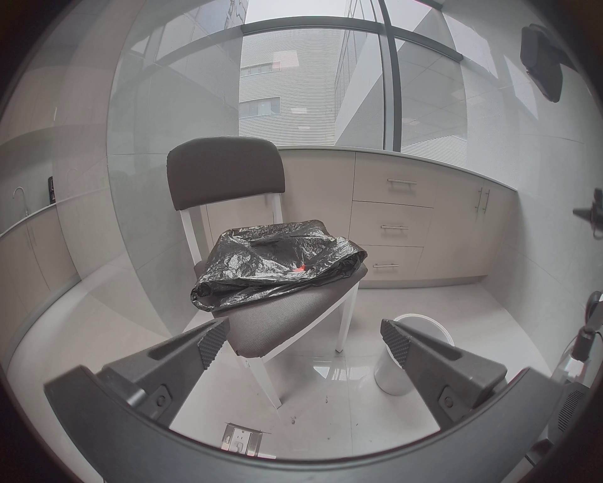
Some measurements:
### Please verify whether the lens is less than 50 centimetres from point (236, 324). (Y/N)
Y

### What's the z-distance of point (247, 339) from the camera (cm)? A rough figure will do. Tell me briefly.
Close to 22 centimetres.

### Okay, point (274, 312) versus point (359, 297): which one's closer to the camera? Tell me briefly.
Point (274, 312) is nearer the lens.

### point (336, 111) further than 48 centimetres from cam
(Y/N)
Y

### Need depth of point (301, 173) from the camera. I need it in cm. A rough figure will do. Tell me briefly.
Close to 70 centimetres.

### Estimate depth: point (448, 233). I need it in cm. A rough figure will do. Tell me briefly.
About 72 centimetres.

